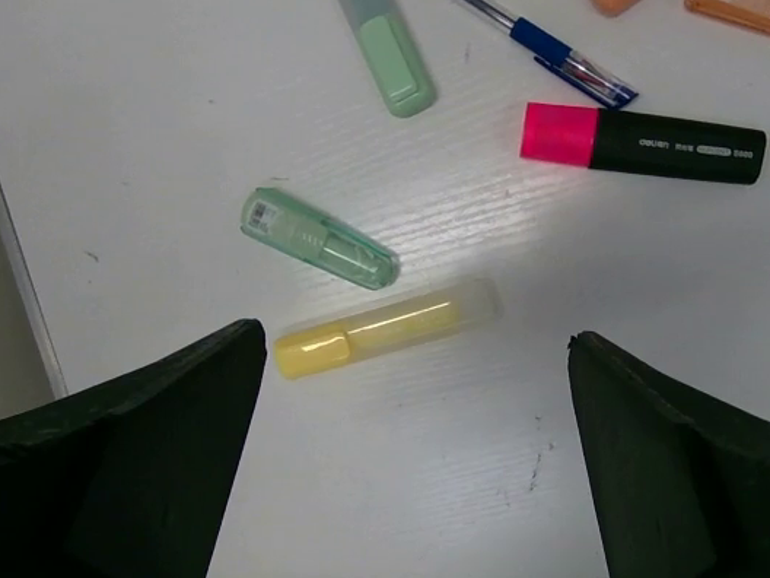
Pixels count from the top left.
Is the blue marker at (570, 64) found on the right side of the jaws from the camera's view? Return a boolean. True
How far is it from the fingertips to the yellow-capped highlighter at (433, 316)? 0.137m
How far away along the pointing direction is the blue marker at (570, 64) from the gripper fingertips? 0.158m
